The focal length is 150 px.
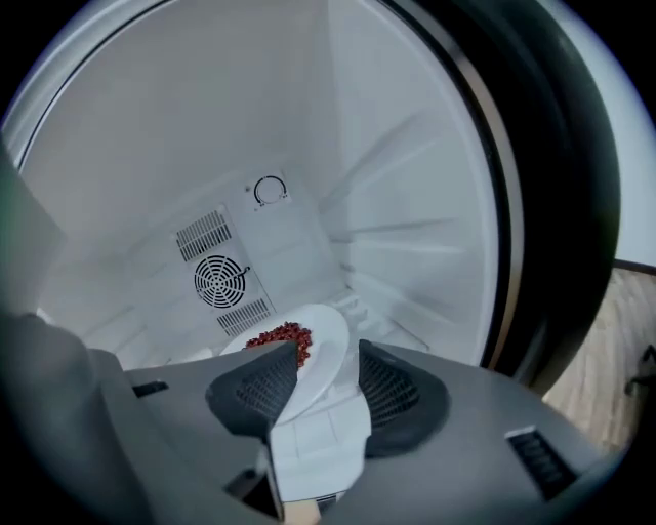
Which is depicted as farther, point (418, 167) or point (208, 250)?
point (208, 250)

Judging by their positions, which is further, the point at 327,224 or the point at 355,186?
the point at 327,224

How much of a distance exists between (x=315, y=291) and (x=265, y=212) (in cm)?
13.9

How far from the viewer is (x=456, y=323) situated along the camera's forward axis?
6.2 cm

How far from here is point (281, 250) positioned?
0.716ft

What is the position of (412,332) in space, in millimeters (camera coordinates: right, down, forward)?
(64, 51, 103)

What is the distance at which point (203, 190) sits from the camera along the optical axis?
17.1 cm

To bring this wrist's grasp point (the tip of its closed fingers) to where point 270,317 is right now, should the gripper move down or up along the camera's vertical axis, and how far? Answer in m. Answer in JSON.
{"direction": "down", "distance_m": 0.030}

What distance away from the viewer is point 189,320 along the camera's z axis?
0.198 metres

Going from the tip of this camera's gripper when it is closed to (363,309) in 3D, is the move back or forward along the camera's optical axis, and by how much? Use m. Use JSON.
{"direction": "forward", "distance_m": 0.060}

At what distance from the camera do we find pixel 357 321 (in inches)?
6.09

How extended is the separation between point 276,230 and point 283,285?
0.083 metres

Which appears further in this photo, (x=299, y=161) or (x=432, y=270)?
(x=299, y=161)

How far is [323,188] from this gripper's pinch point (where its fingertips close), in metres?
0.138

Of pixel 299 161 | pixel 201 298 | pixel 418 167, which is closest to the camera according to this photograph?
pixel 418 167

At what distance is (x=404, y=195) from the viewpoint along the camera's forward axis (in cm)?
6.4

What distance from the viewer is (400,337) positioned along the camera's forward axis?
0.110 m

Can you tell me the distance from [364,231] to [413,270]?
1.92 inches

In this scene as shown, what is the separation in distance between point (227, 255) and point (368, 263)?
19.2cm

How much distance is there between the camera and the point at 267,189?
19.8 cm

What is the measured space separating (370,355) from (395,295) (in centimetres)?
4.7

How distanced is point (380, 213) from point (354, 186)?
2.9 centimetres

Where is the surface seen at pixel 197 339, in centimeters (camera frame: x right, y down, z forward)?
(-22.6, 12.9, 20.6)

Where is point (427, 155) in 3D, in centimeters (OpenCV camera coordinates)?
(3.7, -4.1, 4.4)

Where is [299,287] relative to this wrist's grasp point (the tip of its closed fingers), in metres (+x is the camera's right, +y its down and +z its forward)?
(-0.036, -0.019, 0.128)

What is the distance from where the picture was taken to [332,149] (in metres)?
0.097

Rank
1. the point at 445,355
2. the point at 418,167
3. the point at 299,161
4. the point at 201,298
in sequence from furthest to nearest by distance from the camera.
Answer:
1. the point at 201,298
2. the point at 299,161
3. the point at 445,355
4. the point at 418,167
